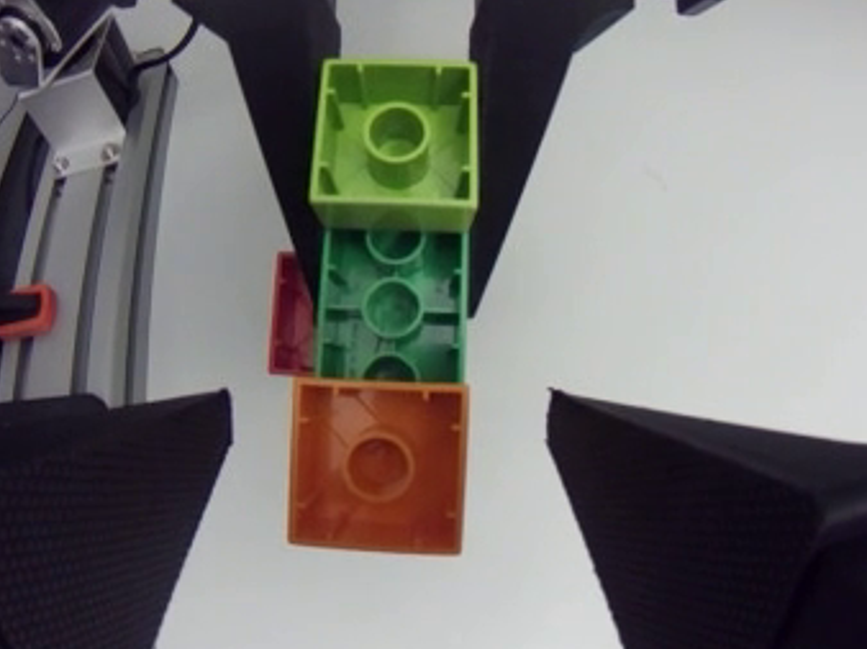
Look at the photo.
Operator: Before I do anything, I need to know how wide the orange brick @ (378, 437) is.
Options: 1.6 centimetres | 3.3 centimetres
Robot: 3.3 centimetres
